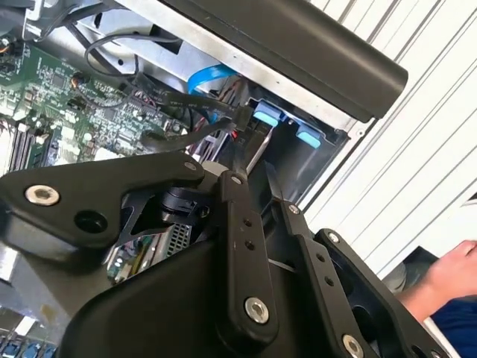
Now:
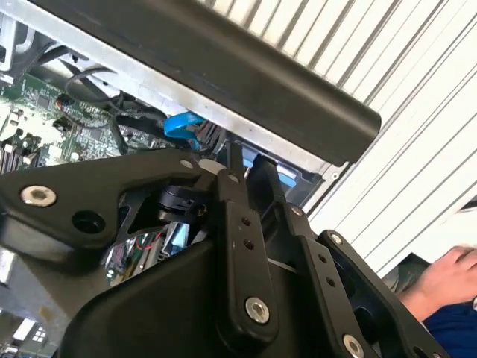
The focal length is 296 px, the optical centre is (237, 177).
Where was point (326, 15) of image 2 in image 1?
out of view
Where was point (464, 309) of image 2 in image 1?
[474, 307]
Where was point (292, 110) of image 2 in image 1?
[320, 60]
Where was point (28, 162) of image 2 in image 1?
[41, 142]
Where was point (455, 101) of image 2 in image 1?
[468, 82]
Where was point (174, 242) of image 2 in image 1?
hidden
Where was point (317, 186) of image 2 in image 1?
[341, 146]
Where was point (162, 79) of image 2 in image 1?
[192, 27]
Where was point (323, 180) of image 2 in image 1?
[349, 138]
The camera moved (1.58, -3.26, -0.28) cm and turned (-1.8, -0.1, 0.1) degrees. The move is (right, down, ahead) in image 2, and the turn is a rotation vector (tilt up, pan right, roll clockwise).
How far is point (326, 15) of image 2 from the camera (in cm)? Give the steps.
Match in image 1: out of view, so can't triangulate
Depth ≈ 28.2 cm
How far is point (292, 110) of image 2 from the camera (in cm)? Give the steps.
Match in image 1: (320, 60)
Lens distortion: small
With the camera's turn undone = (320, 60) rotated by (1.8, 0.1, -0.1) degrees = (321, 49)
Disparity in y = 49 − 110 = -61 px
Pixels from centre = 49 − 177 = -128 px
Depth = (focal length × move down − pixels from centre × move ahead) ÷ disparity = (296 × (-3.26) − (-128) × (-0.28)) ÷ (-61) = (-964.96 − 35.84) ÷ (-61) = -1000.8 ÷ (-61) = 16.4 cm
